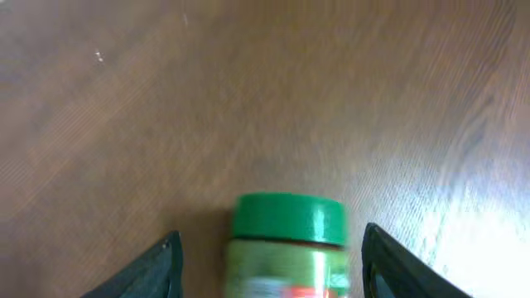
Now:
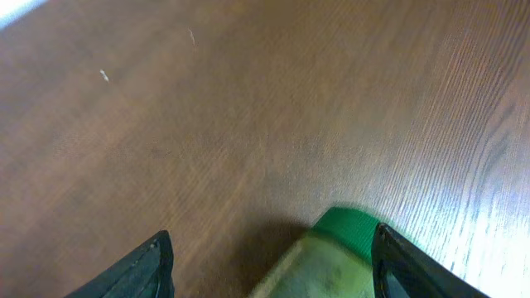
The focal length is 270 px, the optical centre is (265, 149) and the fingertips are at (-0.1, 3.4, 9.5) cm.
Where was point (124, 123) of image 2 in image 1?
[118, 103]
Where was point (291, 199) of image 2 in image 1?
[278, 178]
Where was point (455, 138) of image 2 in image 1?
[435, 124]
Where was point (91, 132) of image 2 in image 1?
[86, 111]
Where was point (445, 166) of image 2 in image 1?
[424, 151]
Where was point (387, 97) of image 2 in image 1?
[374, 84]
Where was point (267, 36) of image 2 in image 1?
[259, 21]
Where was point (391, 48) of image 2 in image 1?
[380, 37]
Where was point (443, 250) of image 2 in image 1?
[416, 228]
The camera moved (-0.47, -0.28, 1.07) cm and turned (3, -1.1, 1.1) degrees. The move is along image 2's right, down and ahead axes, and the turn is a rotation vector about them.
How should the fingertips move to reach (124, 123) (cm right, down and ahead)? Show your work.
Match in image 1: (118, 103)
Lens distortion: small
Corrected for the turn = (118, 103) rotated by (-3, 1.1, -1.1) degrees = (125, 121)
Parallax in y = 121 - 123 = -2 px, too small to triangulate
Depth ~ 20.5 cm
Right of the camera = (x - centre x) * depth / focal length = (124 - 265) * 20.5 / 270 = -10.7 cm
Down from the camera = (y - centre y) * depth / focal length = (123 - 149) * 20.5 / 270 = -2.0 cm
From the fingertips = (right, down, depth) - fingertips = (-10.7, -2.0, 20.5) - (-0.1, 3.4, 9.5) = (-10.6, -5.4, 11.0) cm
Between the fingers? no
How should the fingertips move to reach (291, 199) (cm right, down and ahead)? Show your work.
Match in image 1: (278, 178)
Lens distortion: small
Corrected for the turn = (278, 178) rotated by (-3, 1.1, -1.1) degrees = (284, 192)
Parallax in x = 284 - 291 = -7 px, too small to triangulate
Depth ~ 19.8 cm
Right of the camera = (x - centre x) * depth / focal length = (291 - 265) * 19.8 / 270 = 1.9 cm
Down from the camera = (y - centre y) * depth / focal length = (199 - 149) * 19.8 / 270 = 3.7 cm
From the fingertips = (right, down, depth) - fingertips = (1.9, 3.7, 19.8) - (-0.1, 3.4, 9.5) = (2.0, 0.3, 10.3) cm
Between the fingers? no
